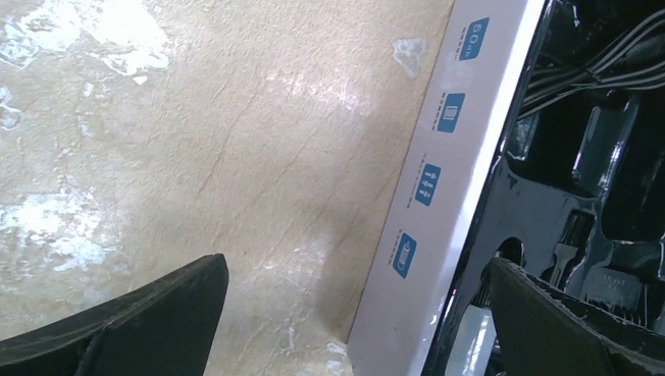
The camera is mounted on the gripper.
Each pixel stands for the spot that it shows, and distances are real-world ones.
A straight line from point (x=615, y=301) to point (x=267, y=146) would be 0.174 metres long.
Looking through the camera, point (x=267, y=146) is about 0.184 metres away.
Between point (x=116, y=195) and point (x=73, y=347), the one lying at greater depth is point (x=116, y=195).
